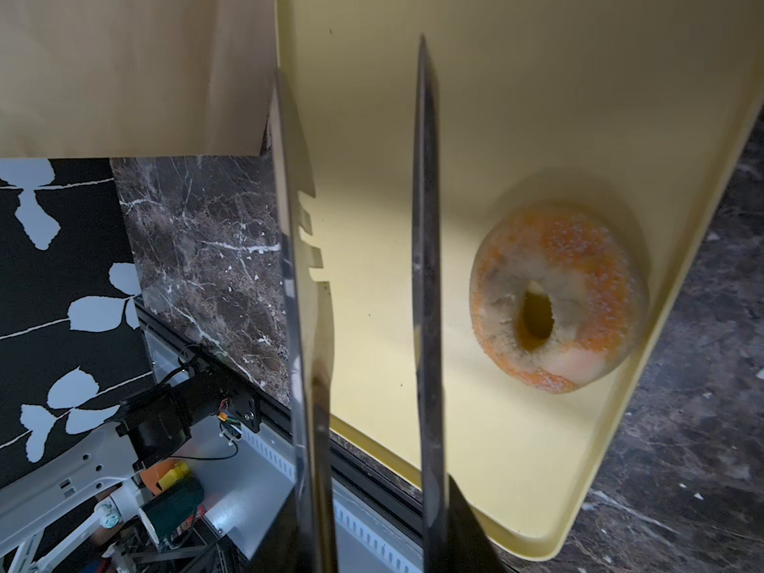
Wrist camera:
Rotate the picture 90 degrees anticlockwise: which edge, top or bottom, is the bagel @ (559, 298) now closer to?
top

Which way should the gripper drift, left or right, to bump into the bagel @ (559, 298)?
right

